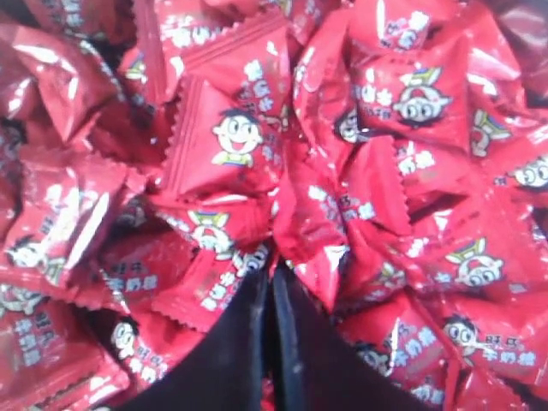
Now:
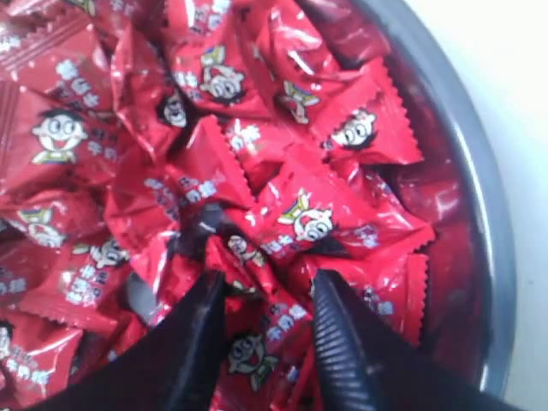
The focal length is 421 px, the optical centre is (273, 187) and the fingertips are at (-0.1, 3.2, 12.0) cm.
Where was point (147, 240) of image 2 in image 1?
[314, 256]
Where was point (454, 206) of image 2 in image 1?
out of view
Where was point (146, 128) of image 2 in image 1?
[326, 142]
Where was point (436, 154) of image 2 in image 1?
out of view
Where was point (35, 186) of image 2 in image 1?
[210, 187]
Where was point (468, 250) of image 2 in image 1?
out of view
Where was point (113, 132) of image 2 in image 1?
[279, 138]
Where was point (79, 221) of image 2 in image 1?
[250, 228]
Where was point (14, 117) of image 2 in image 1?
[198, 114]
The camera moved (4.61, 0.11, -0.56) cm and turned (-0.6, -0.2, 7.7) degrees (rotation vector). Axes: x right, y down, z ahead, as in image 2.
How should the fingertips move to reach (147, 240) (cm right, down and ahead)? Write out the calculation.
In image 1: (314, 256)
Lens distortion: small
With the camera's turn undone = (314, 256) rotated by (0.6, 0.2, -7.7) degrees = (324, 245)
Shift in x = 324 − 147 = 177 px
Pixels from centre = 324 − 273 = 51 px
Depth = (focal length × move right − pixels from centre × move ahead) ÷ shift = (421 × 4.61 − 51 × (-0.56)) ÷ 177 = (1940.81 − (-28.56)) ÷ 177 = 1969.37 ÷ 177 = 11.1 cm
Right of the camera = (x − centre x) × depth ÷ focal length = (147 − 273) × 11.1 ÷ 421 = -3.3 cm
Down from the camera = (y − centre y) × depth ÷ focal length = (240 − 187) × 11.1 ÷ 421 = 1.4 cm
From the fingertips = (right, down, depth) − fingertips = (-3.3, 1.4, 11.1) − (-0.1, 3.2, 12.0) = (-3.2, -1.8, -0.9) cm
Between the fingers? no
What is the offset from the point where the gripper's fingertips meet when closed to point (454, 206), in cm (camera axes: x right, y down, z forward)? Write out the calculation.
In image 1: out of view, so can't triangulate
Depth ≈ 11.7 cm
Right of the camera = (x − centre x) × depth ÷ focal length = (454 − 273) × 11.7 ÷ 421 = 5.0 cm
Down from the camera = (y − centre y) × depth ÷ focal length = (206 − 187) × 11.7 ÷ 421 = 0.5 cm
From the fingertips = (right, down, depth) − fingertips = (5.0, 0.5, 11.7) − (-0.1, 3.2, 12.0) = (5.1, -2.7, -0.3) cm
Between the fingers? no
